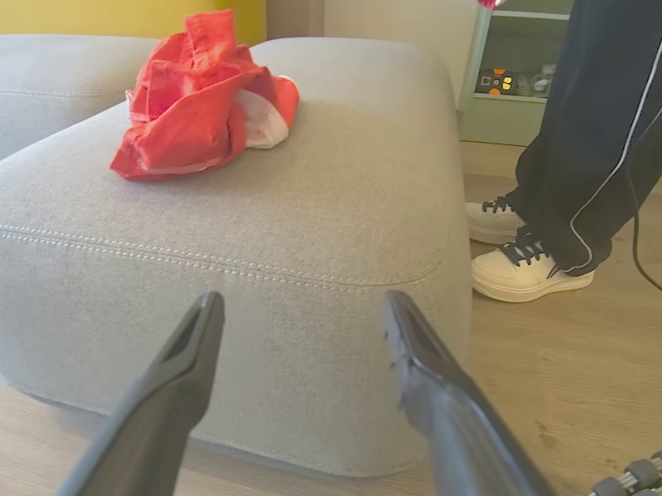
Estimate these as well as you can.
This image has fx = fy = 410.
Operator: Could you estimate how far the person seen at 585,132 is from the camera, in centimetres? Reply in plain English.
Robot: Looking through the camera, the person seen at 585,132 is about 67.1 cm away.
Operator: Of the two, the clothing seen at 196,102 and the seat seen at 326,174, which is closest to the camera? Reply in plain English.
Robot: Comparing the clothing seen at 196,102 and the seat seen at 326,174, the smaller distance from the camera belongs to the clothing.
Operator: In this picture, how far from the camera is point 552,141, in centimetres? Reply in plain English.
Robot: Measured from the camera, point 552,141 is 74.9 cm away.
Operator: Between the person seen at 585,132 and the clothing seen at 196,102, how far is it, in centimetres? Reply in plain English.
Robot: distance from the clothing seen at 196,102 to the person seen at 585,132 is roughly 62.3 cm
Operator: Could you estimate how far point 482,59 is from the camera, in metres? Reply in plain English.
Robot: From where the picture was taken, point 482,59 is about 1.499 m away.
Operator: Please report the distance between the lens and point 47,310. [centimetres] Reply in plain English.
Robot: The camera is separated from point 47,310 by 37.3 cm.
